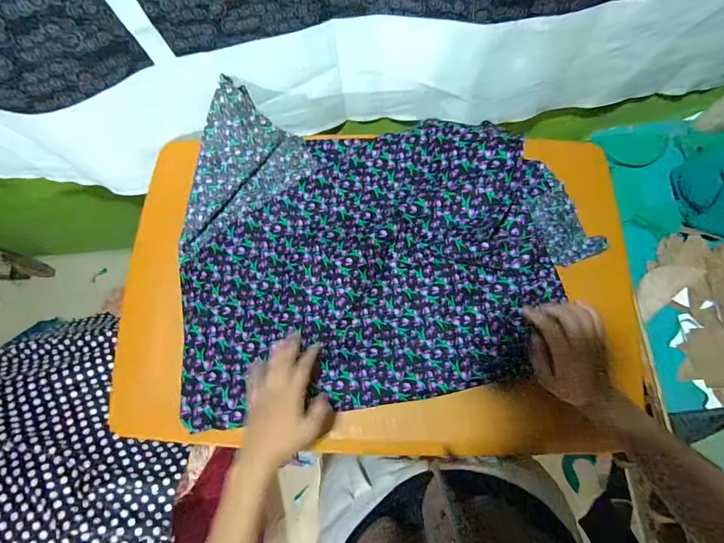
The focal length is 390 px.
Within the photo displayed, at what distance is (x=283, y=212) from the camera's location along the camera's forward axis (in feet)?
1.993

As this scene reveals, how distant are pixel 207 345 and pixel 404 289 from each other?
286 millimetres

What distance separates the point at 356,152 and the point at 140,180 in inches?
17.91

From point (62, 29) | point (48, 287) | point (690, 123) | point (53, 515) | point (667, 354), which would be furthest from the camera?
point (48, 287)

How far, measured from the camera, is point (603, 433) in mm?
444

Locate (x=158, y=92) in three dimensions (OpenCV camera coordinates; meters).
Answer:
(-0.384, -0.337, 0.741)

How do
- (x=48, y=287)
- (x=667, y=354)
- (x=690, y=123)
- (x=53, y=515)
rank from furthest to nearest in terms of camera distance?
(x=48, y=287), (x=690, y=123), (x=667, y=354), (x=53, y=515)

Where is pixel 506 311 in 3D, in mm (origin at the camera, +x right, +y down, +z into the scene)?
(191, 52, 521)

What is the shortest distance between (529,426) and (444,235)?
0.902ft

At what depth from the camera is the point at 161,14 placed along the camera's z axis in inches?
18.32

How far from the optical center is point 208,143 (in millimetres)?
601

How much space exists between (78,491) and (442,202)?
2.255 ft

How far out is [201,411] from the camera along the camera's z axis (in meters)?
0.514

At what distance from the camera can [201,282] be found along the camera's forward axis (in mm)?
563

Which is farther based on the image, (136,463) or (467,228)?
(136,463)

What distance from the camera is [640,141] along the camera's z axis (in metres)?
0.742

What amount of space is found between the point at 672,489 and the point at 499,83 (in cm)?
58.7

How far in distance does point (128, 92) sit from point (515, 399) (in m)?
0.820

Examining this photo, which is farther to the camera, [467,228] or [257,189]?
[257,189]

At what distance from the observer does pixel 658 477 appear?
394 millimetres

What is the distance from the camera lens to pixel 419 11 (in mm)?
521

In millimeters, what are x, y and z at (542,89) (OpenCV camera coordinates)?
(313, -317, 685)

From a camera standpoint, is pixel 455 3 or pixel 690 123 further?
pixel 690 123
